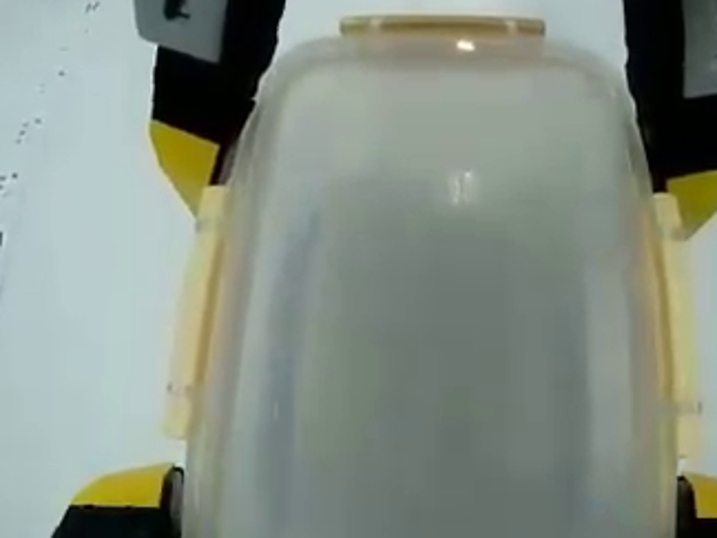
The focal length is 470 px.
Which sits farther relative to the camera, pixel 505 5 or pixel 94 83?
pixel 94 83

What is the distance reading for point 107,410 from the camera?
17.7 cm

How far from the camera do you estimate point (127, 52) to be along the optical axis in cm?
25.8

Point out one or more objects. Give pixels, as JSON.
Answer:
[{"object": "clear container", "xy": [437, 377]}]

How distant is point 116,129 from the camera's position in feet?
0.76

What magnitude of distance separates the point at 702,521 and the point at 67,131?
333 mm

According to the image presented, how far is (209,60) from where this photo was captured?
0.264 feet

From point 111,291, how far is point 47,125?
0.493 ft

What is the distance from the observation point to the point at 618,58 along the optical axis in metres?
0.19

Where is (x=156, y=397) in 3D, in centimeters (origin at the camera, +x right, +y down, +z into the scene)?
(-8.4, 5.2, 17.4)

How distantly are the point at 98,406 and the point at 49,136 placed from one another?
17.9cm

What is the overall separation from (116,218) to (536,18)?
0.24 m

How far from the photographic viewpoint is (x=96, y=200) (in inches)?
8.51

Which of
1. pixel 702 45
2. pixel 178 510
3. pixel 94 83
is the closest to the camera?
pixel 702 45

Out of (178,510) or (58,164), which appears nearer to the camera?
(178,510)

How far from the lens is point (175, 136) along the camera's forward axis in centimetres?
9.9

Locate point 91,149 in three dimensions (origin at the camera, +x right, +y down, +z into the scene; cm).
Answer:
(-15.5, -6.5, 23.0)

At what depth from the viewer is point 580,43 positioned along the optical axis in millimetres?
200
